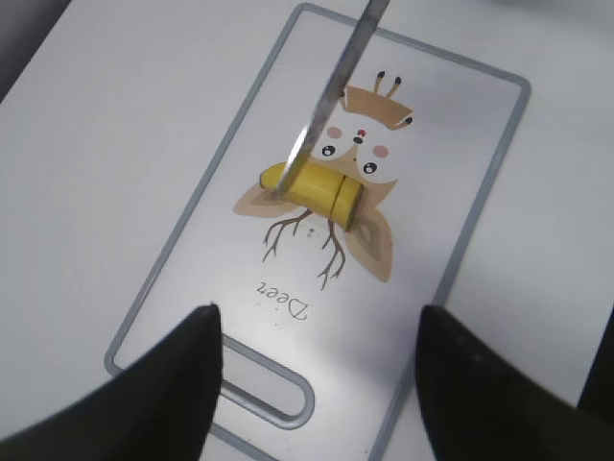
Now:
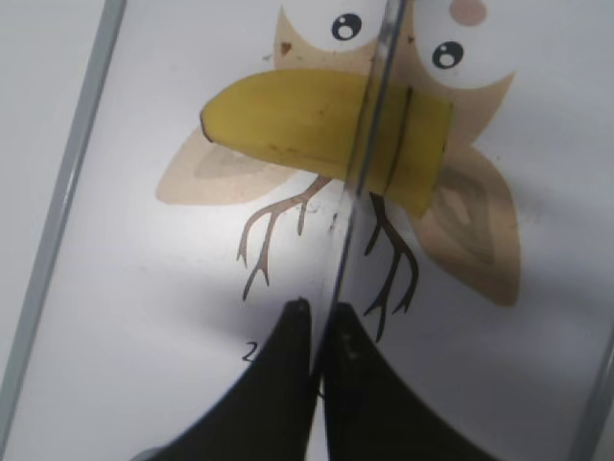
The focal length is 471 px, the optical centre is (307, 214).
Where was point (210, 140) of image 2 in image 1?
[262, 188]
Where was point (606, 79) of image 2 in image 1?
[438, 187]
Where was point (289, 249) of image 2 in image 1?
[287, 241]
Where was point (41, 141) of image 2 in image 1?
[188, 180]
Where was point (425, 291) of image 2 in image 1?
[346, 269]
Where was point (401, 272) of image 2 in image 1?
[337, 259]
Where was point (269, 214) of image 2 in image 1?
[281, 224]
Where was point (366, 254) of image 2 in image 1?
[322, 249]
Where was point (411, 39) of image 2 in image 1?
[354, 159]
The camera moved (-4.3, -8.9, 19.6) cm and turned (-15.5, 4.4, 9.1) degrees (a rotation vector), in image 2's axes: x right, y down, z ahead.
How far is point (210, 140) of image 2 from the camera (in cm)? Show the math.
In image 1: (262, 188)
Lens distortion: small
Without the rotation = (262, 188) rotated by (15.5, -4.4, -9.1) degrees = (207, 66)
Shift in y = 66 - 140 = -74 px
Pixels from centre = 66 - 214 = -148 px
Depth = (focal length · move down - pixels from centre · move ahead) / shift = (471 · (-8.9) - (-148) · 19.6) / (-74) = (-4191.9 - (-2900.8)) / (-74) = -1291.1 / (-74) = 17.4 cm
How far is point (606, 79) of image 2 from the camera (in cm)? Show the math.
In image 1: (438, 187)
Lens distortion: small
Without the rotation = (438, 187) rotated by (15.5, -4.4, -9.1) degrees = (390, 37)
Shift in x = 390 - 606 = -216 px
Pixels from centre = 390 - 307 = 83 px
Depth = (focal length · move right - pixels from centre · move ahead) / shift = (471 · (-4.3) - 83 · 19.6) / (-216) = (-2025.3 - 1626.8) / (-216) = -3652.1 / (-216) = 16.9 cm
